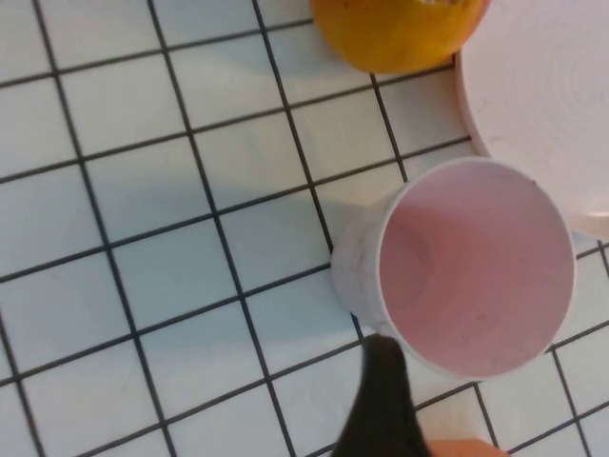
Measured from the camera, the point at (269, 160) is 292 mm away.
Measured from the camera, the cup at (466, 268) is 276 mm away.
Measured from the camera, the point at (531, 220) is 230 mm away.
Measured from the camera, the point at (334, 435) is 284 mm away.
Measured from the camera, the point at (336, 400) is 286 mm away.
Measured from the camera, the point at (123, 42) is 282 mm away.
